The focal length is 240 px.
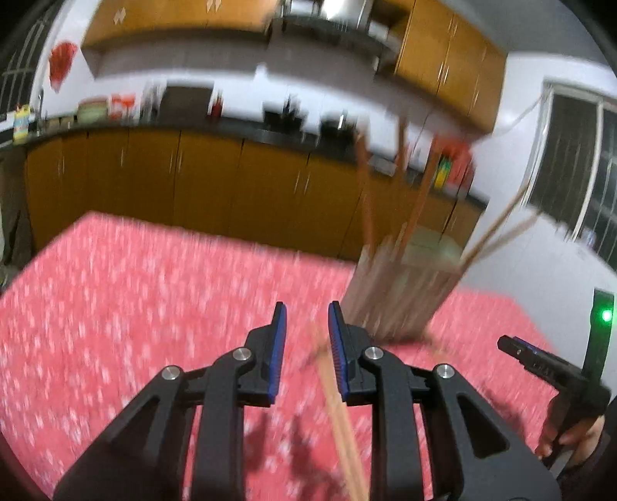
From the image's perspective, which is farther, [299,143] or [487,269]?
[487,269]

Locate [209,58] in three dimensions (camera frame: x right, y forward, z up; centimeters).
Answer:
(-75.2, 124.7, 147.8)

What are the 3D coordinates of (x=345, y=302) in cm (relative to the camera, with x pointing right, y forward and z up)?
(4.6, 28.6, -6.3)

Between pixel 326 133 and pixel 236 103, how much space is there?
2.423 ft

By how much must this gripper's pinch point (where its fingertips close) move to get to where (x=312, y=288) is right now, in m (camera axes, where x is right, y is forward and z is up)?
(0.008, 0.240, -0.023)

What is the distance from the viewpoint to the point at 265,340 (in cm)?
8.1

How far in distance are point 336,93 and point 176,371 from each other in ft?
6.457

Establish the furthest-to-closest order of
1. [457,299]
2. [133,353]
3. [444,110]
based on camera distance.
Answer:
[444,110] → [457,299] → [133,353]

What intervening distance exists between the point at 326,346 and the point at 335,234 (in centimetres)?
129.1

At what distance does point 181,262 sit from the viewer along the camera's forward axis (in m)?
0.327

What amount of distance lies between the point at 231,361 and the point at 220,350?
0.619 feet

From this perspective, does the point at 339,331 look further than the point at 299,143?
No

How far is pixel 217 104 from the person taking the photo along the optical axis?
1.407 metres

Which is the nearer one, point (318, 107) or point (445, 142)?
point (318, 107)

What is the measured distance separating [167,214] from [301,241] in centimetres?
88.4

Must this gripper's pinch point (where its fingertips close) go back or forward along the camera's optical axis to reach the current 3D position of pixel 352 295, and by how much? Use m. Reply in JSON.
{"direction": "forward", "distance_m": 0.142}

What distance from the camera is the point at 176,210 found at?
1.291 m

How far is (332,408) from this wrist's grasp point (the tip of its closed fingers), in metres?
0.144

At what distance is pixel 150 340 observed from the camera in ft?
0.658

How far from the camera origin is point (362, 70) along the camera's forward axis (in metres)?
1.454

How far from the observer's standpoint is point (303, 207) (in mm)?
1406

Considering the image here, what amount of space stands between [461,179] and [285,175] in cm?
147.6

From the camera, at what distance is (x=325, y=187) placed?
135.9 centimetres

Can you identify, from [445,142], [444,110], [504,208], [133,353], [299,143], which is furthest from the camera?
[445,142]

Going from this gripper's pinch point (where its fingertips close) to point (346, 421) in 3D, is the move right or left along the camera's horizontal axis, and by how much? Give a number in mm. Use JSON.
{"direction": "right", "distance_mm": 39}

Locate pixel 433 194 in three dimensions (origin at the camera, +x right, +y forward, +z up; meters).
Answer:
(0.887, 1.470, 0.402)

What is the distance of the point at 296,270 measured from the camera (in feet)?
1.306
